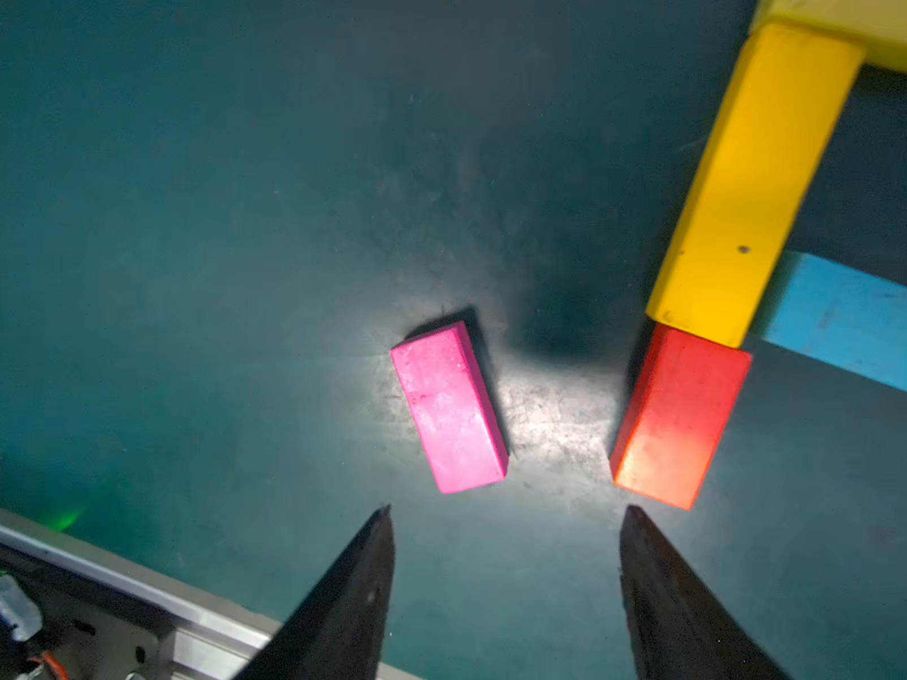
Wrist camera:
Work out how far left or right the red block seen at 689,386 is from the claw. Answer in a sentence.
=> The side-to-side move that centers the gripper on the red block seen at 689,386 is 6.7 cm to the right.
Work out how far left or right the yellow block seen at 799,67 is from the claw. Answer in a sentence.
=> The side-to-side move that centers the gripper on the yellow block seen at 799,67 is 9.3 cm to the right.
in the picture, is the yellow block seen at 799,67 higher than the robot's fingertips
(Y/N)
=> Y.
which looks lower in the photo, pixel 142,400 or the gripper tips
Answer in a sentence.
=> In the photo, the gripper tips appear lower than pixel 142,400.
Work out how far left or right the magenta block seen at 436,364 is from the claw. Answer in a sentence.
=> The side-to-side move that centers the gripper on the magenta block seen at 436,364 is 2.5 cm to the left.
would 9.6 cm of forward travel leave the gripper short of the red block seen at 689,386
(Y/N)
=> N.
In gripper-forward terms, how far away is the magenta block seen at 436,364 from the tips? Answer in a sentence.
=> To be level with the magenta block seen at 436,364, the gripper must still advance 6.2 cm.
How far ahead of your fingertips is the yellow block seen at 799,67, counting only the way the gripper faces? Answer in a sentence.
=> The remaining forward travel before the fingers are even with the yellow block seen at 799,67 is 7.8 cm.
